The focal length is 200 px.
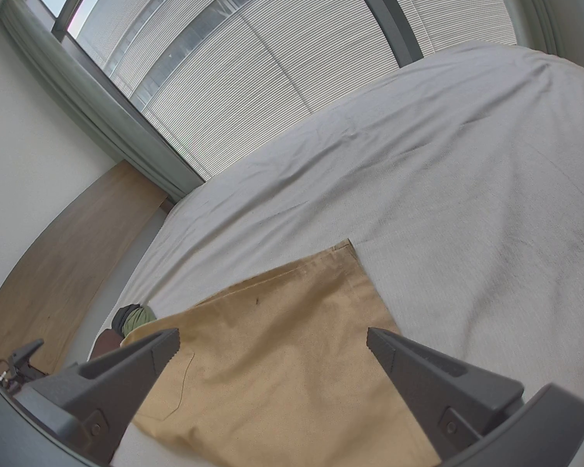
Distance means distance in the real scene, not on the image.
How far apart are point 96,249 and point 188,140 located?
2.646 ft

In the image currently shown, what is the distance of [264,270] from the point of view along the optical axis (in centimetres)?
31.2

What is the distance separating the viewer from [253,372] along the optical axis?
7.46 inches

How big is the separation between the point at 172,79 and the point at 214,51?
0.28 meters

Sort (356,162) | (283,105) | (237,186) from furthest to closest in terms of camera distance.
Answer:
1. (283,105)
2. (237,186)
3. (356,162)

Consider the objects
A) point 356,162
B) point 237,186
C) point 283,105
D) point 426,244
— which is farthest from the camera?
point 283,105

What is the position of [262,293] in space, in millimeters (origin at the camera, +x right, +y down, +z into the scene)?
(-38, 79, 255)

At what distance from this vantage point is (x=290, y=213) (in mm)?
376

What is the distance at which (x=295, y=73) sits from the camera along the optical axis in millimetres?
833

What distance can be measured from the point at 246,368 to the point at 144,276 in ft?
2.25

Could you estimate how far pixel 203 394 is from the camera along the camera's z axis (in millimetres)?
183

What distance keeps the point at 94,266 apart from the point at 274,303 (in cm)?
102.1

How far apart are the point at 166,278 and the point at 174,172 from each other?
843 mm

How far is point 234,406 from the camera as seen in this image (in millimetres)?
158

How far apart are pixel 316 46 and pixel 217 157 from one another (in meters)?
0.83

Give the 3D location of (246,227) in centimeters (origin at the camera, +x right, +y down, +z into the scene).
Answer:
(-10.0, -1.3, 43.7)

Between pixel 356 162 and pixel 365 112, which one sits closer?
pixel 356 162

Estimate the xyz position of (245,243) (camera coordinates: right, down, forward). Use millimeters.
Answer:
(-93, 21, 396)

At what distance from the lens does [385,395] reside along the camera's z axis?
0.12 meters

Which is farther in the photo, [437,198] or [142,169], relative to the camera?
[142,169]

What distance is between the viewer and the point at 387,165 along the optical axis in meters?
0.31

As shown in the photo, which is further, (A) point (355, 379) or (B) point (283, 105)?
(B) point (283, 105)

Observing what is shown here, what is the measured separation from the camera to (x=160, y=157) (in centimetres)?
99.7
